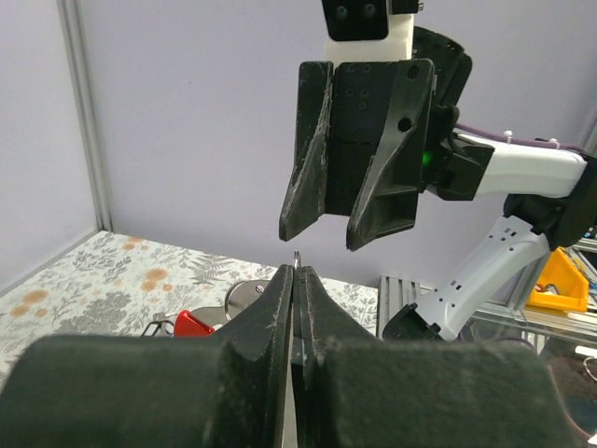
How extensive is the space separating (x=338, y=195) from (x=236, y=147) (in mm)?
596

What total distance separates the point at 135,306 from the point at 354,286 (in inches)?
18.13

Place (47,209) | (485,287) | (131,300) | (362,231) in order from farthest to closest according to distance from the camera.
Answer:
(47,209) → (131,300) → (485,287) → (362,231)

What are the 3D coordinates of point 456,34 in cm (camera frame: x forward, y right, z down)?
(61.8, 26.9, -33.6)

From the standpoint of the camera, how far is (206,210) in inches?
35.11

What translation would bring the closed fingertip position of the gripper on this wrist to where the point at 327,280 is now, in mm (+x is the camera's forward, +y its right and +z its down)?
(687, 66, 100)

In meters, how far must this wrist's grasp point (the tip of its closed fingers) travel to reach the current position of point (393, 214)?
0.098

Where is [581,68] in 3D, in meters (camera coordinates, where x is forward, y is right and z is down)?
(0.605, 0.474, -0.270)

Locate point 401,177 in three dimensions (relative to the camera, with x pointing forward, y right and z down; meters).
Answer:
(0.219, 0.061, -0.031)

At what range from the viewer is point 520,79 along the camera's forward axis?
2.064ft

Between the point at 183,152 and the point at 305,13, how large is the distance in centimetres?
39.6

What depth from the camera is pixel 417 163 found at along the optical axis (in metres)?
0.216

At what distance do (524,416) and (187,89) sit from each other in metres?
0.839

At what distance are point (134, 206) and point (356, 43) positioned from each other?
83.8cm

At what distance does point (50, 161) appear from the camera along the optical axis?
0.774 metres

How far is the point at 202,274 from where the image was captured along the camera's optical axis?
80.3 centimetres

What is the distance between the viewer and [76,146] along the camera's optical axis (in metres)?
0.832

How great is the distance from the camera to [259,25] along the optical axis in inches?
26.74

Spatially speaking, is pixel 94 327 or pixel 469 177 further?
pixel 94 327

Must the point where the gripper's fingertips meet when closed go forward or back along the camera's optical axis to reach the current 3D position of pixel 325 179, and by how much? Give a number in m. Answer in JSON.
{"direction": "forward", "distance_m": 0.094}

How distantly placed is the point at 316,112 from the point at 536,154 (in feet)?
0.993

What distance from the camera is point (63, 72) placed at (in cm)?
76.2

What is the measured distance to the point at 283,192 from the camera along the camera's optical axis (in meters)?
0.830

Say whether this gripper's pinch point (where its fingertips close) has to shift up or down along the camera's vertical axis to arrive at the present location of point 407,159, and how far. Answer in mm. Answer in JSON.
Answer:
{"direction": "up", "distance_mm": 60}

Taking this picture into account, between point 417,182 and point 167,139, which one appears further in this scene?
point 167,139

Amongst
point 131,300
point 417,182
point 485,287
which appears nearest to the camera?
point 417,182
